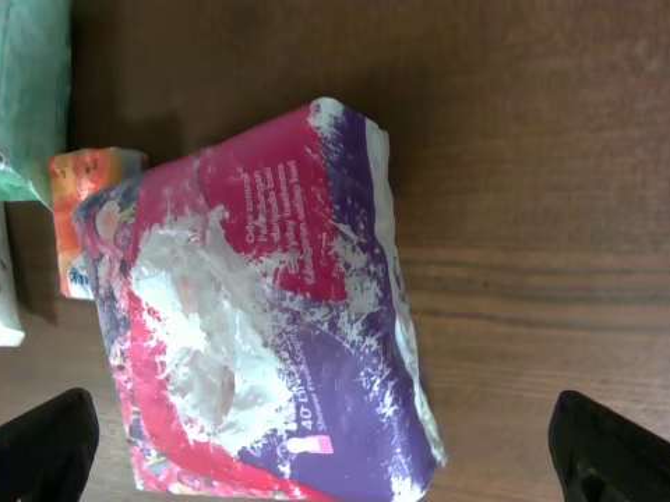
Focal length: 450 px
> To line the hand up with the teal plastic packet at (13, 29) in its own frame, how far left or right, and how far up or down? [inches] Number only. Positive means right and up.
[-5.9, 3.1]
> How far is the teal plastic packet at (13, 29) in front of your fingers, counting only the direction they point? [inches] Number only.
6.7
